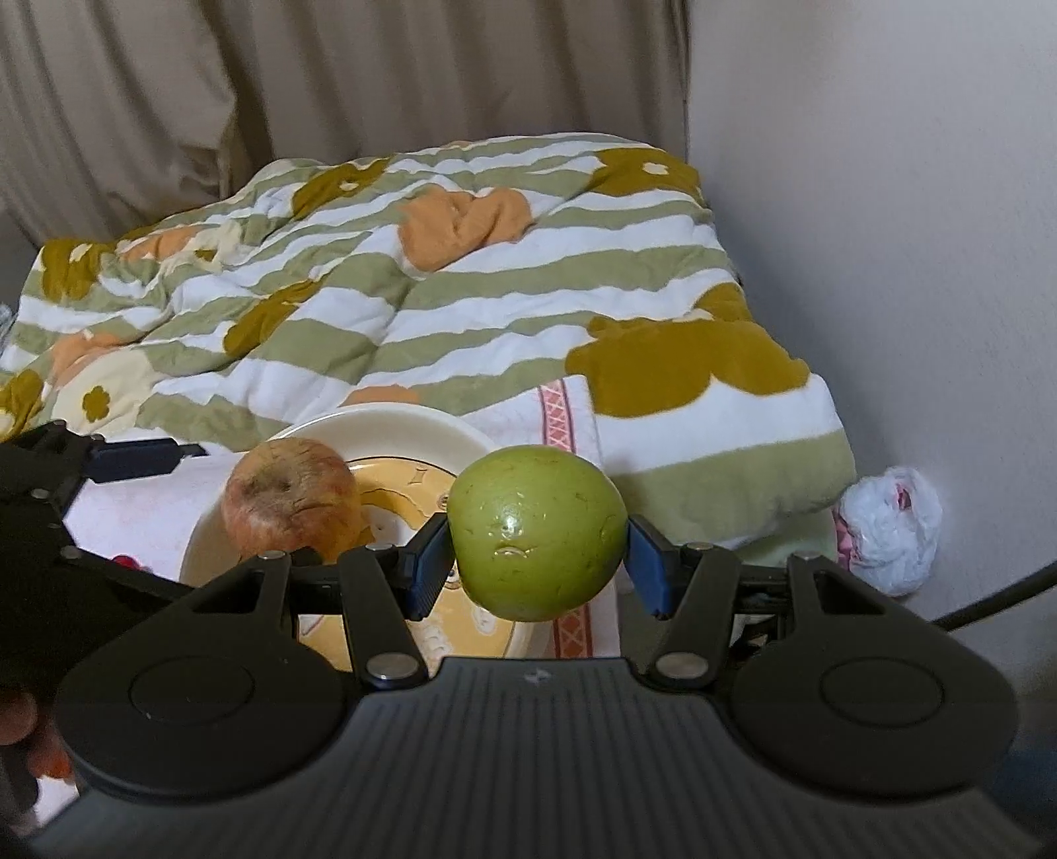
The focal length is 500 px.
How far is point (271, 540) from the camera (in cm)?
18.7
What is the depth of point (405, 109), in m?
1.097
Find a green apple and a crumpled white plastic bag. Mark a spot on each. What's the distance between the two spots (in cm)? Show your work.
Green apple: pixel (537, 532), depth ≈ 11.6 cm
Crumpled white plastic bag: pixel (888, 521), depth ≈ 47.1 cm
Gap in the image plane ≈ 44.0 cm
Depth gap = 47.1 - 11.6 = 35.5 cm
Distance = √(gap in the image plane² + depth gap²) = √(44.0² + 35.5²) = 56.5 cm
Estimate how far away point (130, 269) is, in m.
0.789
